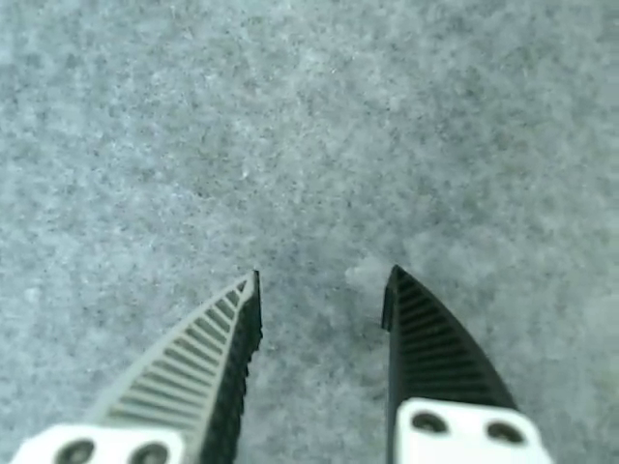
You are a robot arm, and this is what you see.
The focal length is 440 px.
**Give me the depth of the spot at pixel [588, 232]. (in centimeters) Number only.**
15.2

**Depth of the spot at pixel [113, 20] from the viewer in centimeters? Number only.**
13.2

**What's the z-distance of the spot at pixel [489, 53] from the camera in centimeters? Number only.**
14.4

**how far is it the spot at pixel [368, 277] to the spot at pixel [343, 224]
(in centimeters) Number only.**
2.0

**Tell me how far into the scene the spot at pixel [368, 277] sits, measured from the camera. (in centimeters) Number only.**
14.5

